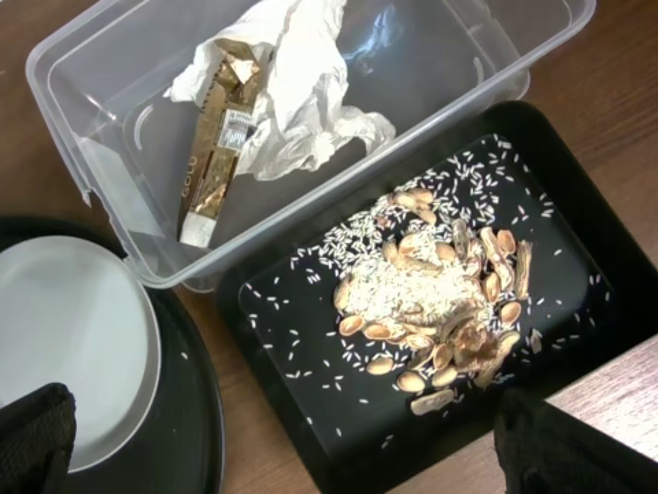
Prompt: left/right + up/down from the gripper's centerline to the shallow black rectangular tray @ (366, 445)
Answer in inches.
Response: Right 2.5 inches / down 8.1 inches.

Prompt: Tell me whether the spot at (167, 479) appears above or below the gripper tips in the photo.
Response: Below.

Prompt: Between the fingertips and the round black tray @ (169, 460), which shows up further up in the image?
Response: The fingertips.

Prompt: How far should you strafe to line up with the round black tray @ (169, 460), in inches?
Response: Left 3.6 inches.

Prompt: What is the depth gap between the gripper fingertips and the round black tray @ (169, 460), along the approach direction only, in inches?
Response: 7.0 inches.

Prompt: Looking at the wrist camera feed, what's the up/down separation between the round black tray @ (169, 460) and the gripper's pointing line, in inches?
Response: Down 9.0 inches.

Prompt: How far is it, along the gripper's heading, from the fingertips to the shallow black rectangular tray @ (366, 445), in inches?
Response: 6.8 inches.

